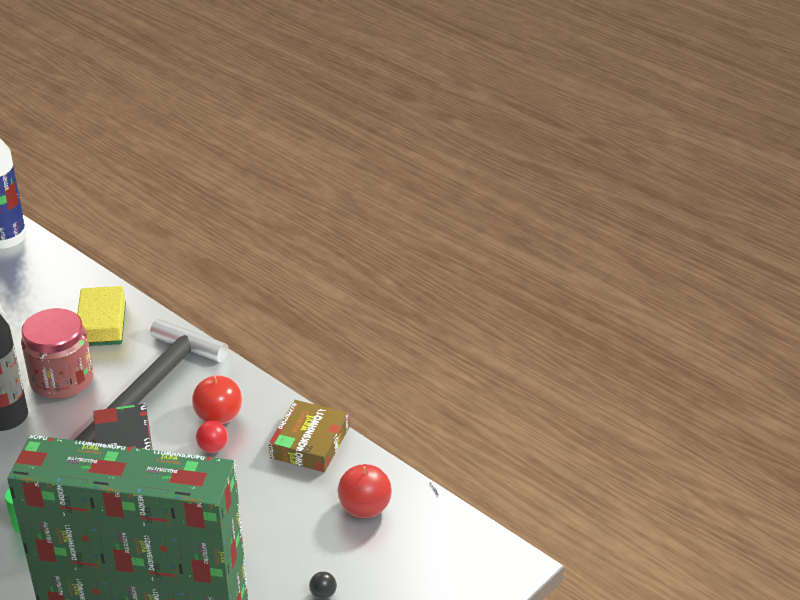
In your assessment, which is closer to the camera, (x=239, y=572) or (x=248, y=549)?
(x=239, y=572)

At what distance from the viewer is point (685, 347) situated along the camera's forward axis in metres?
3.015

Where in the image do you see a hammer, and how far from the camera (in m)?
(163, 364), 1.854 m

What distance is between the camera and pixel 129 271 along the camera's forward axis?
3.212 m

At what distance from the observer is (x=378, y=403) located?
287.2 centimetres

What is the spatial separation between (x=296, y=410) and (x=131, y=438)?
221mm

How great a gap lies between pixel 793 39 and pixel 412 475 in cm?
279.6

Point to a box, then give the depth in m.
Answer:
(309, 435), 1.746 m

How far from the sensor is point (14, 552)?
1631 millimetres

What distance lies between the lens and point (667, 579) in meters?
2.516

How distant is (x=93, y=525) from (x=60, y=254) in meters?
0.794

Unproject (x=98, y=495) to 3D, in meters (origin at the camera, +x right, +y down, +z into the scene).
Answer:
(-0.288, 0.186, 1.340)

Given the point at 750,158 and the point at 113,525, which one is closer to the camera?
the point at 113,525

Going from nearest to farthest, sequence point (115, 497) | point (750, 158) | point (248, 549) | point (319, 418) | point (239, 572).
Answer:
point (115, 497) → point (239, 572) → point (248, 549) → point (319, 418) → point (750, 158)

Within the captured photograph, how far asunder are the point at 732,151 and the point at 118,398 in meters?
2.249

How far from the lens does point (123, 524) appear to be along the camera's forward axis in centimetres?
136.1

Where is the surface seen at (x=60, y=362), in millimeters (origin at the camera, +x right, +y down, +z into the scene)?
(-433, 80, 1791)

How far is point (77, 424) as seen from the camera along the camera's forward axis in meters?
1.798

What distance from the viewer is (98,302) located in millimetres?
1941
